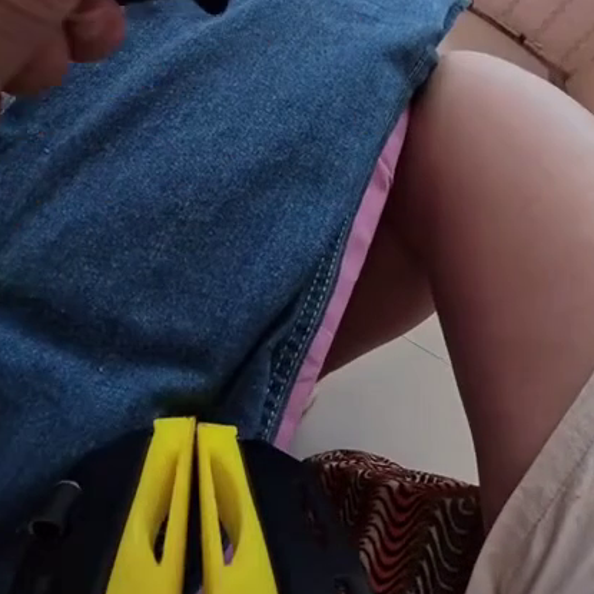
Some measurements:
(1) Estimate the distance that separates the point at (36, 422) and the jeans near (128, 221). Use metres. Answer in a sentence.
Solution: As the crow flies, the point at (36, 422) to the jeans near (128, 221) is 0.111 m.
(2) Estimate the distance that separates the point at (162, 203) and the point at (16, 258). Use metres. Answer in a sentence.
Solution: As the crow flies, the point at (162, 203) to the point at (16, 258) is 0.080 m.
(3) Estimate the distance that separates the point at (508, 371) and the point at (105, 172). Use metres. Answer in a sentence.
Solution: As the crow flies, the point at (508, 371) to the point at (105, 172) is 0.279 m.
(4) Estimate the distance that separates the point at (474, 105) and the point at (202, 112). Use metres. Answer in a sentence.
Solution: As the crow flies, the point at (474, 105) to the point at (202, 112) is 0.220 m.
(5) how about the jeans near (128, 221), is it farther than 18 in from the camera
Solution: No
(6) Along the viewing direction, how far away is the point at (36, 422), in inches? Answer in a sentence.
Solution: In camera coordinates, the point at (36, 422) has a depth of 5.9 in.
